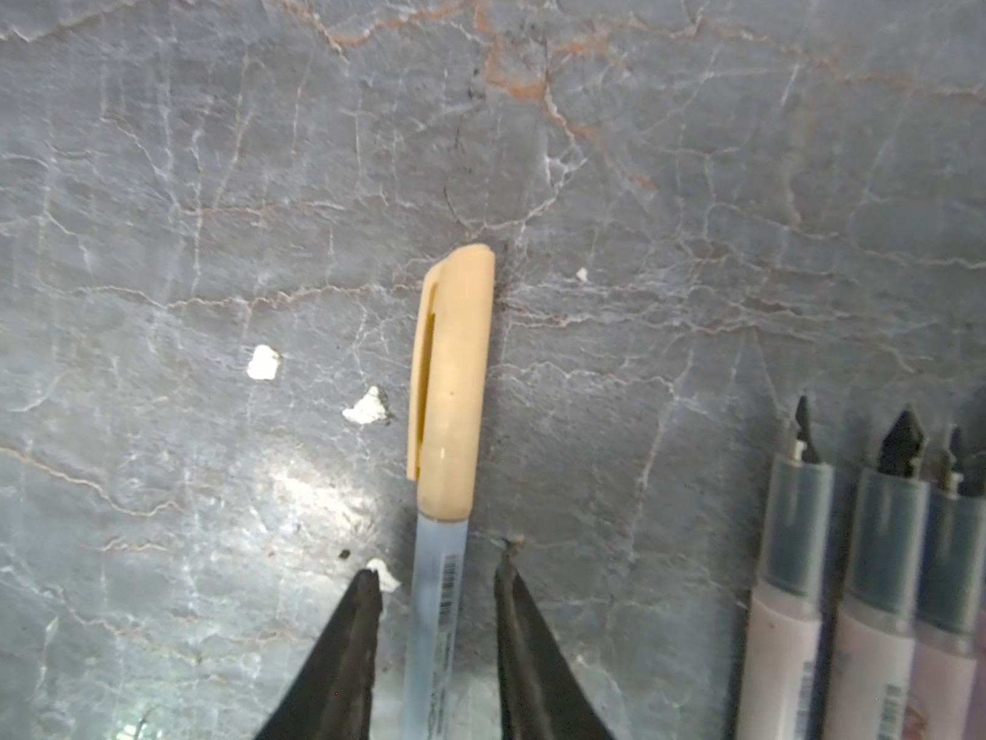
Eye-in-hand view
> how far is the pen at (x=785, y=597) off the gripper centerline, left or right?
right: 7.8 cm
> For this image, determine the depth of the pen at (x=785, y=597).
9.1 cm
